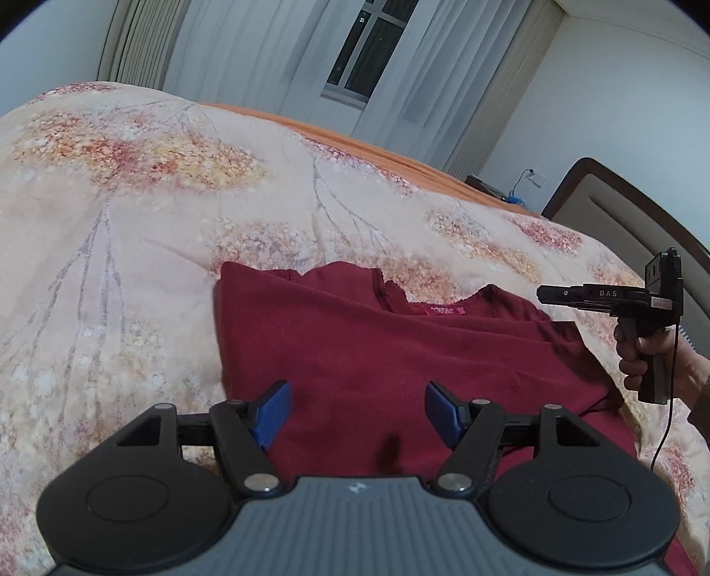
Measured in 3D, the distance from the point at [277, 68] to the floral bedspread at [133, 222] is 87.0 inches.
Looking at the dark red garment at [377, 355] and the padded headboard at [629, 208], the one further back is the padded headboard.
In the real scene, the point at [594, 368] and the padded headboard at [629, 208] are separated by 65.1 inches, point to point.
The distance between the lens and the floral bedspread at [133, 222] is 7.7 inches.
